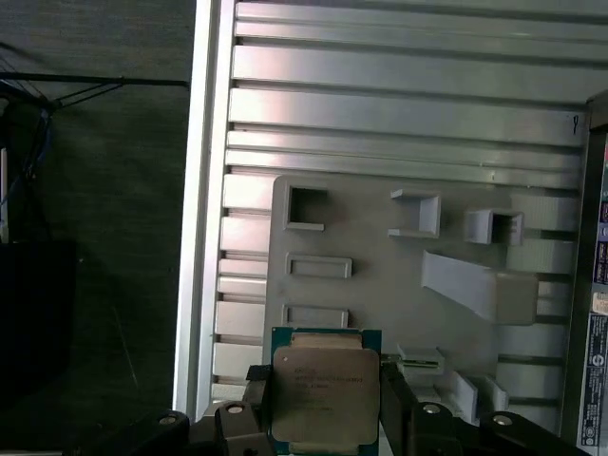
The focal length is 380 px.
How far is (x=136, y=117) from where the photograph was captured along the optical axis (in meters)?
1.195

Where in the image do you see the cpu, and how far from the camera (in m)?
[323,389], 0.150 m

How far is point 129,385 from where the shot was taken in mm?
1201

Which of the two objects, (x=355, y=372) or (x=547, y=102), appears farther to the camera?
(x=547, y=102)

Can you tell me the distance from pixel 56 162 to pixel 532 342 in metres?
1.359

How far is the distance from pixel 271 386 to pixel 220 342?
223 mm

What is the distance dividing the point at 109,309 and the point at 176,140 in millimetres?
581

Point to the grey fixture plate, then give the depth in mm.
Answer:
(380, 238), 345 mm

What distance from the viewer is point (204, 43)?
0.347 meters

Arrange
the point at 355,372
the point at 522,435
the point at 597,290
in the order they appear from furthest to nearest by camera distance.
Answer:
the point at 597,290 → the point at 355,372 → the point at 522,435

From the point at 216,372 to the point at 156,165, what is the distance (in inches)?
38.74

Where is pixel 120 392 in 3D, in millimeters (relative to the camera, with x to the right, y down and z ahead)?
(-585, 518, 1202)

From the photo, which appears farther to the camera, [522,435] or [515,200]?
[515,200]

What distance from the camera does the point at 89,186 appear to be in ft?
3.942

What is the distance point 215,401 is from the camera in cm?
35.8

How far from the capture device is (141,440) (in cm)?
9.3

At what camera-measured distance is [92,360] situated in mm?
1201

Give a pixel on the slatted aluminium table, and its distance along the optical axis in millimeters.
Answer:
(399, 95), 350 millimeters

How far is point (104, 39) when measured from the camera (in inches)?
47.52

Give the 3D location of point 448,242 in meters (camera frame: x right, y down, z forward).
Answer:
(0.134, 0.010, 0.344)
